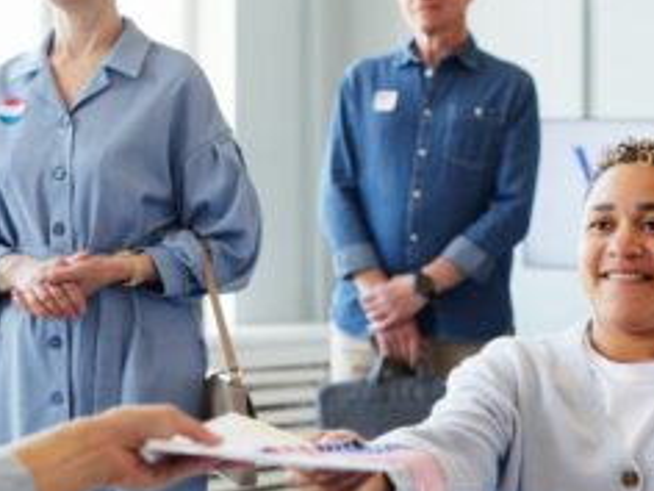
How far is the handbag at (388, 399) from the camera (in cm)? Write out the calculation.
Edge pixels: (318, 420), (443, 377)
True size ≈ 29.2 cm
Size in pixels = √((443 − 318)² + (420 − 377)²) = 132 px
Focal length ≈ 1690 px
Depth = focal length × true size ÷ size in pixels = 1690 × 29.2 ÷ 132 = 373.8 cm
